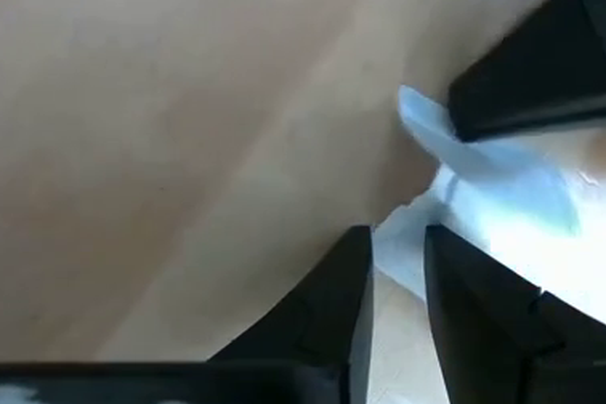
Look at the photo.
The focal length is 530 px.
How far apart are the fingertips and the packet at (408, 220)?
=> Around 0.4 inches.
